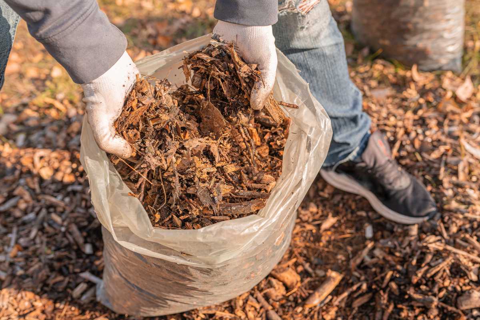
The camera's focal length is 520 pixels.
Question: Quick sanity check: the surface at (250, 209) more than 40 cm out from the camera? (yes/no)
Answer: yes

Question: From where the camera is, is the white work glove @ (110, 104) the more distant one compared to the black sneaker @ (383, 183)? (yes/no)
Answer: no

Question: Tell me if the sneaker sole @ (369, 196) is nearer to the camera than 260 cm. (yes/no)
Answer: yes

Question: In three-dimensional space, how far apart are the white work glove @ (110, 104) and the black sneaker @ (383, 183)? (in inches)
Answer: roughly 26.3 in

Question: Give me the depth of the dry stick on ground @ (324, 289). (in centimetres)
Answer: Close to 109.6 cm.

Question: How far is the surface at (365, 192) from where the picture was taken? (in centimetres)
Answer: 122.4 cm, roughly.

